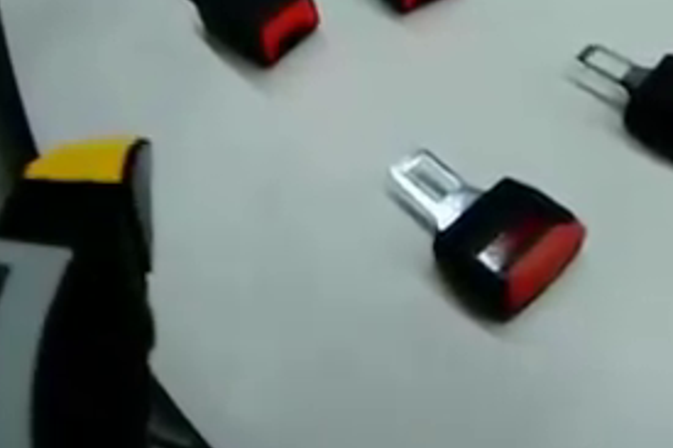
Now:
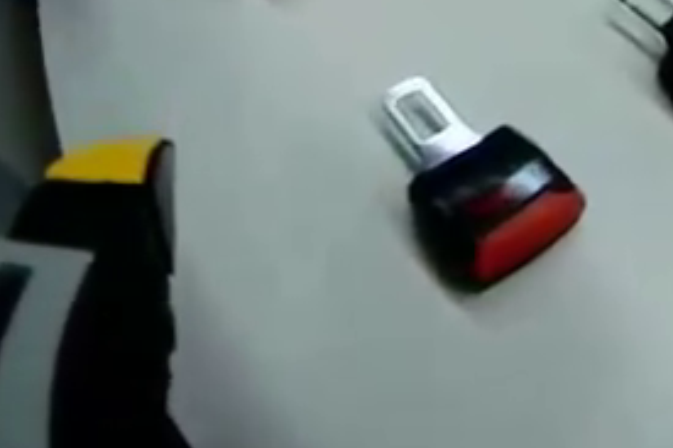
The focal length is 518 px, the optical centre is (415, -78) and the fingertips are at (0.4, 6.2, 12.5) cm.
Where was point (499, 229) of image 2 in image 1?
[519, 263]
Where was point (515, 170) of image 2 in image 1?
[524, 213]
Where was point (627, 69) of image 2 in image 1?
[596, 120]
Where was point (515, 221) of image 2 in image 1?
[532, 255]
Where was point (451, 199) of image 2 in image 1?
[473, 245]
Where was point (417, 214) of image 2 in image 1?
[442, 265]
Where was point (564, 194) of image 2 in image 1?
[570, 227]
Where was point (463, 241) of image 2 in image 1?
[490, 278]
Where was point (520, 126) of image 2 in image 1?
[519, 176]
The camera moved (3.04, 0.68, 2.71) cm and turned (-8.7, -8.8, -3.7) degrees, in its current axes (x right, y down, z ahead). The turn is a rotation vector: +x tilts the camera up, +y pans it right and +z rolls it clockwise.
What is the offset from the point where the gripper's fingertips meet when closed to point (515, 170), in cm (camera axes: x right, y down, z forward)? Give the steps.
Same point in image 1: (524, 213)
Lens distortion: noticeable, but triangulation still works here
Without the rotation = (524, 213) rotated by (8.7, 8.8, 3.7) degrees = (583, 135)
Disparity in x = 583 − 515 = 68 px
Pixels from centre = 583 − 415 = 168 px
Depth = (focal length × move right − pixels from centre × move ahead) ÷ disparity = (518 × 3.04 − 168 × 2.71) ÷ 68 = (1574.72 − 455.28) ÷ 68 = 1119.44 ÷ 68 = 16.5 cm
Right of the camera ≈ 3.5 cm
Down from the camera ≈ 8.7 cm
From the fingertips = (right, down, depth) − fingertips = (3.5, 8.7, 16.5) − (0.4, 6.2, 12.5) = (3.1, 2.5, 4.0) cm
Is that point where the fingertips would close? no
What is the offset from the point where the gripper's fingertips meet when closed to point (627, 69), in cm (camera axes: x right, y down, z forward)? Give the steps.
Same point in image 1: (596, 120)
Lens distortion: noticeable, but triangulation still works here
Without the rotation = (596, 120) rotated by (8.7, 8.8, 3.7) degrees = (668, 58)
Disparity in x = 668 − 627 = 41 px
Pixels from centre = 668 − 415 = 253 px
Depth = (focal length × move right − pixels from centre × move ahead) ÷ disparity = (518 × 3.04 − 253 × 2.71) ÷ 41 = (1574.72 − 685.63) ÷ 41 = 889.09 ÷ 41 = 21.7 cm
Right of the camera ≈ 9.7 cm
Down from the camera ≈ 6.7 cm
From the fingertips = (right, down, depth) − fingertips = (9.7, 6.7, 21.7) − (0.4, 6.2, 12.5) = (9.3, 0.5, 9.2) cm
Is that point where the fingertips would close? no
